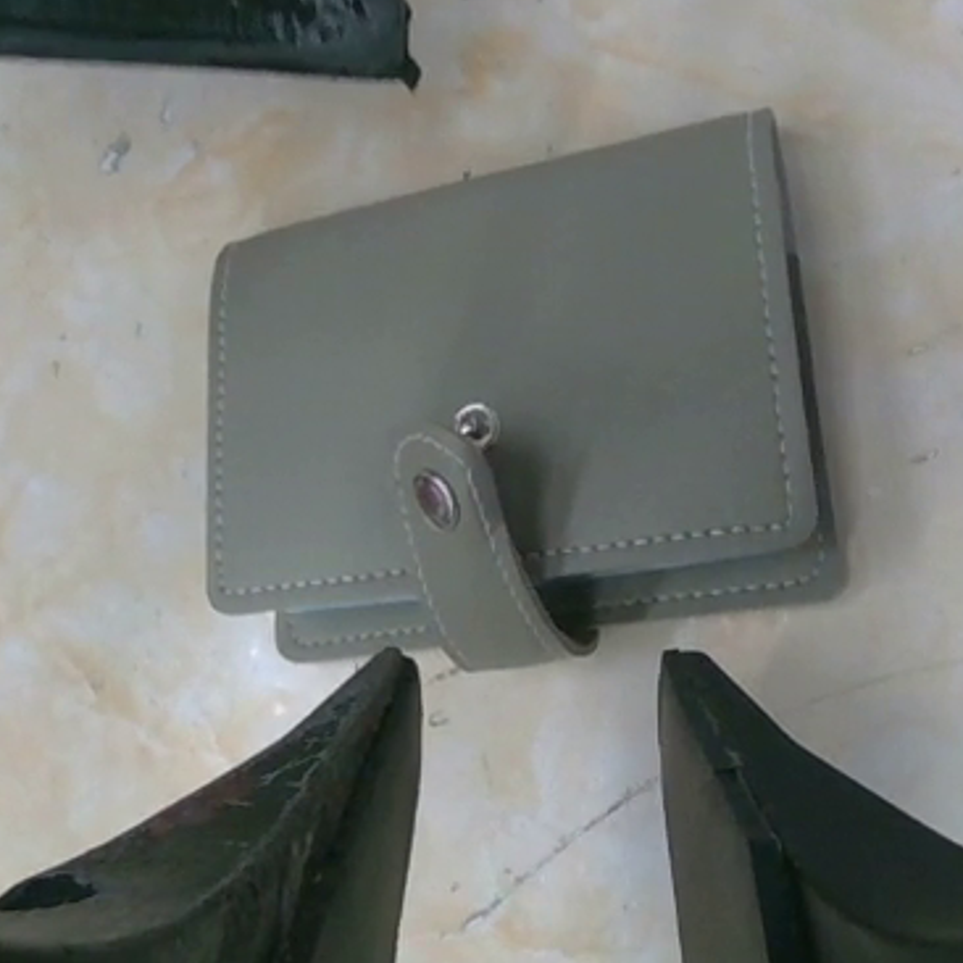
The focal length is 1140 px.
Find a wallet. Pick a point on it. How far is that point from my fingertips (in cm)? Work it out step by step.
Where the fingertips would meet: at (543, 670), depth ≈ 14.9 cm
Wallet: at (514, 432), depth ≈ 18.3 cm
Forward = object depth - fingertip depth = 18.3 - 14.9 = 3.4 cm
Right of the fingertips ≈ -0.6 cm
Down from the fingertips ≈ -3.3 cm
Total distance = sqrt(forward^2 + right^2 + down^2) = sqrt(3.4^2 + (-0.6)^2 + (-3.3)^2) = 4.8 cm
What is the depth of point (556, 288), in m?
0.184
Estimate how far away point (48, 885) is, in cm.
7.7
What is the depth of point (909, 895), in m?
0.071
